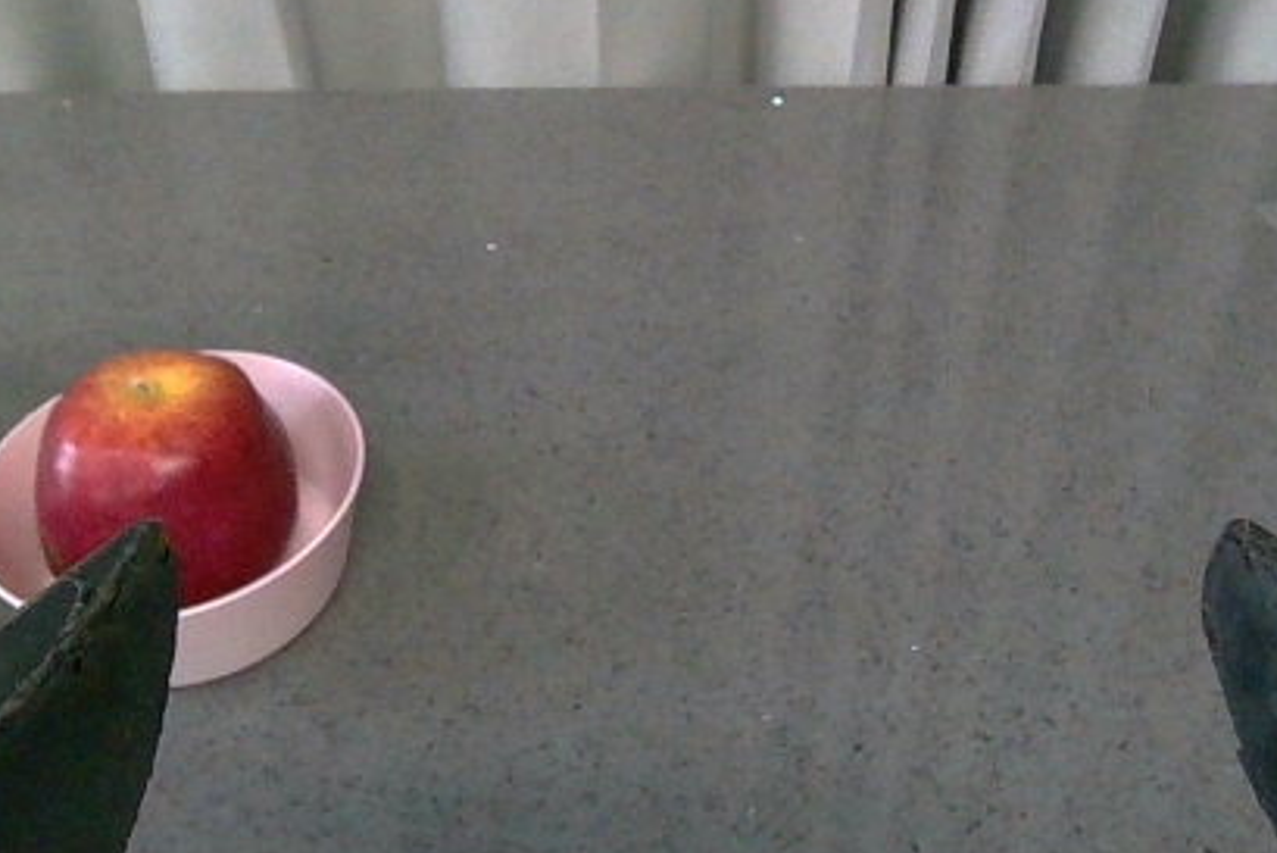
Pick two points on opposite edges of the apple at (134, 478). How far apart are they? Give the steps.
True size ≈ 7.6 cm
Opposite edges: (35, 478), (295, 478)
Size in pixels = 295 - 35 = 260 px
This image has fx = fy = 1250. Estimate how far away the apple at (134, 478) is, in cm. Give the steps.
Depth = focal length * true size / size in pixels = 1250 * 7.6 / 260 = 36.5 cm
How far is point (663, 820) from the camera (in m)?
0.335
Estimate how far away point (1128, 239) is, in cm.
58.9
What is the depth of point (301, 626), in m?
0.387
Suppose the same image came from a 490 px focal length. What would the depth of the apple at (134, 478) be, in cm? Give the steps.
Depth = focal length * true size / size in pixels = 490 * 7.6 / 260 = 14.3 cm
